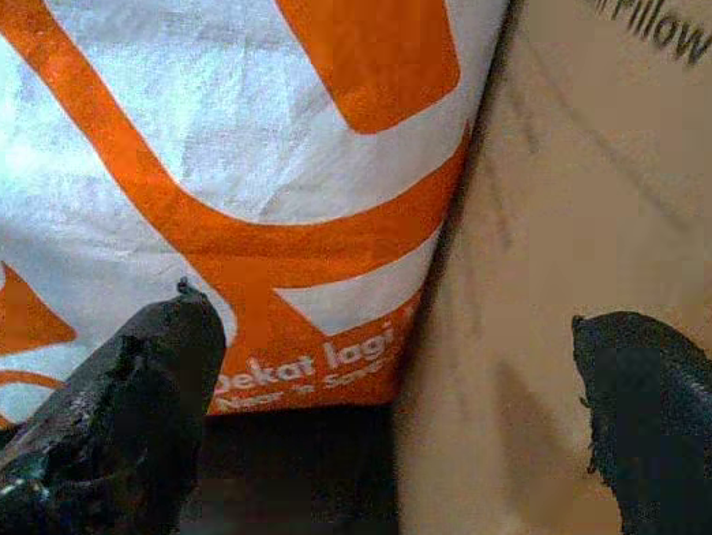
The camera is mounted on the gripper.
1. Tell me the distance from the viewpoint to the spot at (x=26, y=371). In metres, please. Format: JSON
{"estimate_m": 0.255}
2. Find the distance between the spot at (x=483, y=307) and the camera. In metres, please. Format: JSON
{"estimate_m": 0.198}
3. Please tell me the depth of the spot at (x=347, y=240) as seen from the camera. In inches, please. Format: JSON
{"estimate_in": 9.0}
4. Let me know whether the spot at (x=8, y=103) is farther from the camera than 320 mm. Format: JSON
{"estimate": false}
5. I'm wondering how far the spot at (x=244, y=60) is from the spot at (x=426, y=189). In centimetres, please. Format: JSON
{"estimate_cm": 8.9}
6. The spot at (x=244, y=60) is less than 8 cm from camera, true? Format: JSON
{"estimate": false}
